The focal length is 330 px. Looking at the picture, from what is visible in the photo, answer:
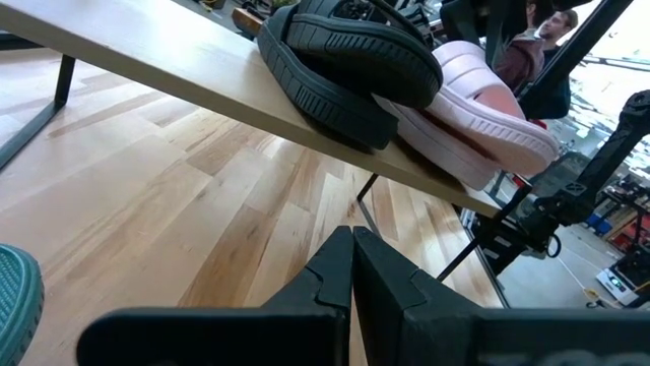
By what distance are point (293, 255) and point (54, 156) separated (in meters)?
0.24

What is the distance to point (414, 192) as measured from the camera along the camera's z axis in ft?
2.36

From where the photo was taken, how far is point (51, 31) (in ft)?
0.51

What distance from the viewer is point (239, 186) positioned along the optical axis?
1.311 ft

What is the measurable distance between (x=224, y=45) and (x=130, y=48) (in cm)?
12.1

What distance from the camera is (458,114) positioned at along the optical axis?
0.23 meters

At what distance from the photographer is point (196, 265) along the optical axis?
277 millimetres

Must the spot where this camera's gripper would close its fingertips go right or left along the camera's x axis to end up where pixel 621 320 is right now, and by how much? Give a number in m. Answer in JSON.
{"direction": "right", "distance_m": 0.021}

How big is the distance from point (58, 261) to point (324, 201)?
12.32 inches

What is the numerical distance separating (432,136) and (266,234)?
198 mm

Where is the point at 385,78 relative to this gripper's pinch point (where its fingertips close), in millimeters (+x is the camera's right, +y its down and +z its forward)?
(24, -82, 83)

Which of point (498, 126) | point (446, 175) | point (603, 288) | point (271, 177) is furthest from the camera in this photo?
point (603, 288)

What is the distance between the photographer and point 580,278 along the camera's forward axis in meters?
3.15

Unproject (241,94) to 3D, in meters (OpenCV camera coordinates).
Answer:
(-0.055, -0.058, 0.209)

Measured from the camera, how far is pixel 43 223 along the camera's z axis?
238mm

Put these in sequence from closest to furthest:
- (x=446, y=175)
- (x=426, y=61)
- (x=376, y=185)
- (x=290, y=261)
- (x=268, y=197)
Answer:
(x=426, y=61) < (x=446, y=175) < (x=290, y=261) < (x=268, y=197) < (x=376, y=185)

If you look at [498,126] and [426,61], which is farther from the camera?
[498,126]

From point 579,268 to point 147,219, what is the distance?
4093mm

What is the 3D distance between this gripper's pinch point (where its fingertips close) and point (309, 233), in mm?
292

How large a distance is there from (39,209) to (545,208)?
909mm

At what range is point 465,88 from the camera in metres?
0.24

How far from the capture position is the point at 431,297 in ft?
0.20

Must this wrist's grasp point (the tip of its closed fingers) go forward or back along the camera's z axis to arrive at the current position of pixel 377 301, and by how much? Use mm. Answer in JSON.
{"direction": "back", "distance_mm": 36}

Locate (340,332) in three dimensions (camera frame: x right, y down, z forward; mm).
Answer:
(1, 15, 34)

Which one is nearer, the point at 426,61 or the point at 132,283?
the point at 426,61

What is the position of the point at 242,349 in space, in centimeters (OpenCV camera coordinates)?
(-0.9, 1.7, 3.4)

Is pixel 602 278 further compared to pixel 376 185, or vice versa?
pixel 602 278
